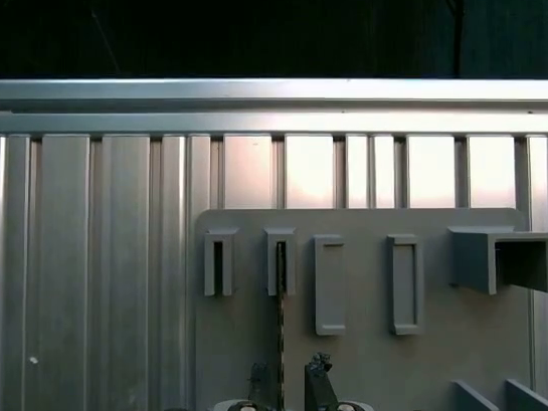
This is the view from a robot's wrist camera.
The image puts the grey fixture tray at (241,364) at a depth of 25 cm.
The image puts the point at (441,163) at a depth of 26 cm.
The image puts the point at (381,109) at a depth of 26 cm.
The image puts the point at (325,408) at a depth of 12 cm.
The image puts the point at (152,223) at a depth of 25 cm.
